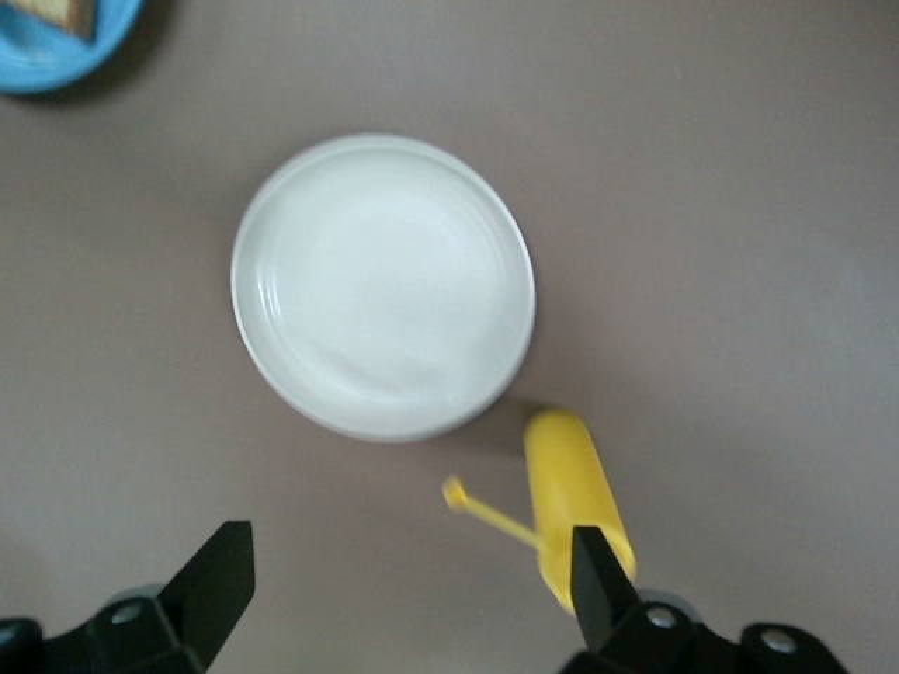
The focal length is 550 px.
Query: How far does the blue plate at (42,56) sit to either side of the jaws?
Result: 24.1 cm to the left
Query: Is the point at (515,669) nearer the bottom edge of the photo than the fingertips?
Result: yes
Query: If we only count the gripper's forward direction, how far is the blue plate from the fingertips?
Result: ~19.8 cm
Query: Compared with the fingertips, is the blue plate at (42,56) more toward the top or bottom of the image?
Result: top
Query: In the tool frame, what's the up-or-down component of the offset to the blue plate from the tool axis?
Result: 21.4 cm up
